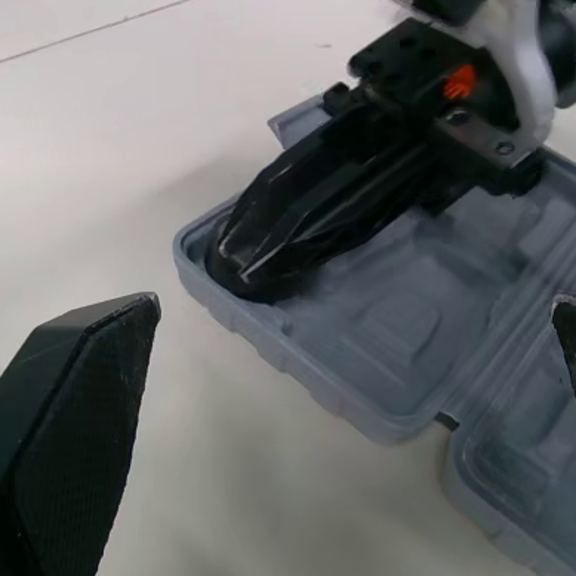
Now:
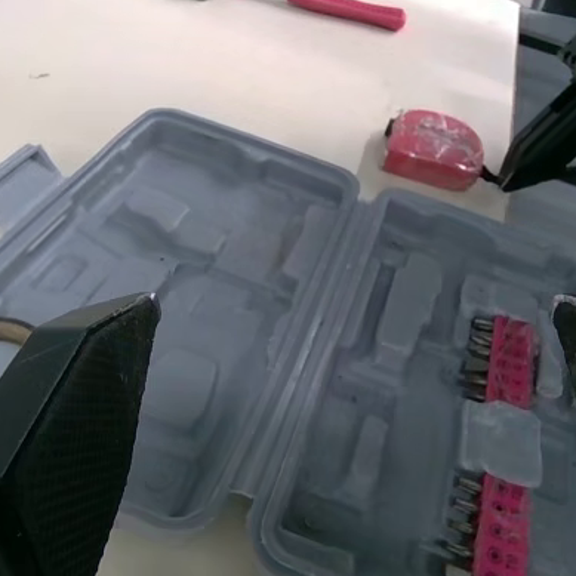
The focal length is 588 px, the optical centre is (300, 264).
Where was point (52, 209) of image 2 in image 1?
hidden
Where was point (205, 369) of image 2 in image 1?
[430, 312]
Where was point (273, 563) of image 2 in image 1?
[469, 478]
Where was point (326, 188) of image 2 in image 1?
[571, 187]
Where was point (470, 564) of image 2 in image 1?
out of view
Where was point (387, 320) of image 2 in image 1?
out of view
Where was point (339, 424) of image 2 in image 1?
[545, 393]
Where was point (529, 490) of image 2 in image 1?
out of view
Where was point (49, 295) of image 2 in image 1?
hidden
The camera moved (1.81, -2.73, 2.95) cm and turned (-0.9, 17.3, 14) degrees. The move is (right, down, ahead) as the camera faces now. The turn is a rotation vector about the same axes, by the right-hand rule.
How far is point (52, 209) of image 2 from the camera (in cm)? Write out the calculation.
Match in image 1: hidden, so can't triangulate
Estimated depth: about 24.5 cm
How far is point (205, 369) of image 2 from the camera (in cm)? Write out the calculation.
Match in image 1: (430, 312)
Lens distortion: small
Without the rotation = (430, 312) rotated by (0.9, -17.3, -14) degrees = (258, 291)
Shift in y = 291 - 369 = -78 px
Pixels from centre = 291 - 264 = 27 px
Depth = (focal length * move down - pixels from centre * move ahead) / shift = (588 * (-2.73) - 27 * 2.95) / (-78) = (-1605.24 - 79.65) / (-78) = -1684.89 / (-78) = 21.6 cm
